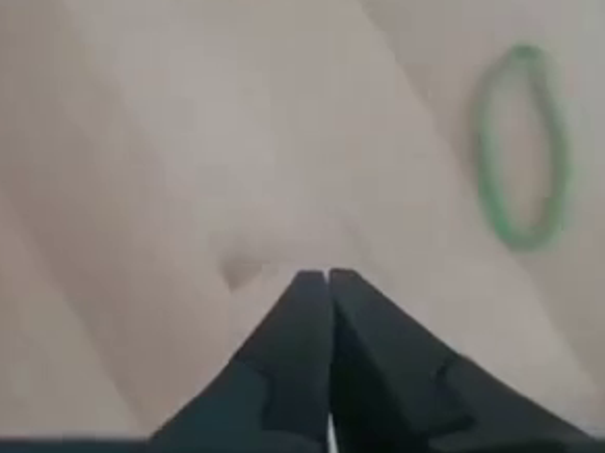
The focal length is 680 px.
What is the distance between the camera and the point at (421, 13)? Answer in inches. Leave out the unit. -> 9.8
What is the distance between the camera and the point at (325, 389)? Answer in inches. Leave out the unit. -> 2.8
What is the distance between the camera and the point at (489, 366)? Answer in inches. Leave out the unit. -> 9.5
